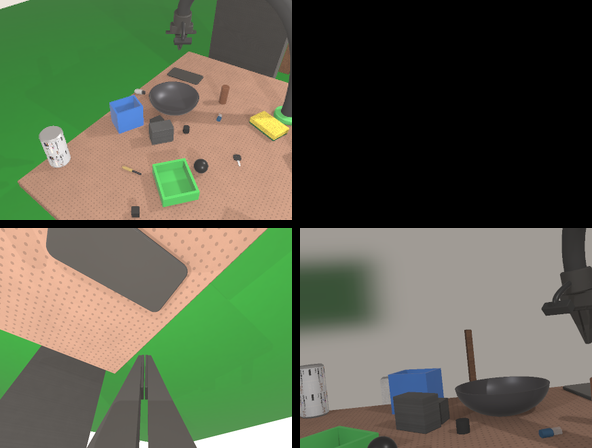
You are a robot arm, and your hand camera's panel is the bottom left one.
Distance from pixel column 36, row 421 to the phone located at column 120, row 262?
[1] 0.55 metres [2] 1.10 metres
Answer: 2
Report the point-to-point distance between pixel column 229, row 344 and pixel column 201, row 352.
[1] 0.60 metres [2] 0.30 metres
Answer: 2
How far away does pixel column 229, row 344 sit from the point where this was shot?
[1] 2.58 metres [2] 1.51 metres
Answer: 2
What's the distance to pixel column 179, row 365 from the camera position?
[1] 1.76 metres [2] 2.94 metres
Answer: 1
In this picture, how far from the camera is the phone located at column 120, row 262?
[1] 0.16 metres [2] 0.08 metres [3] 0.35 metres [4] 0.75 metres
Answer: 1
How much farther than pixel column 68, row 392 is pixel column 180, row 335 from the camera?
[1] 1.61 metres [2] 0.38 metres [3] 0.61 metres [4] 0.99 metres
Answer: 2
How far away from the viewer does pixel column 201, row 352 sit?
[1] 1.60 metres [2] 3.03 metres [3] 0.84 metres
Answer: 1
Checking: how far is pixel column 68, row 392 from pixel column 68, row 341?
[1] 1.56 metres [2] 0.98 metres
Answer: 2
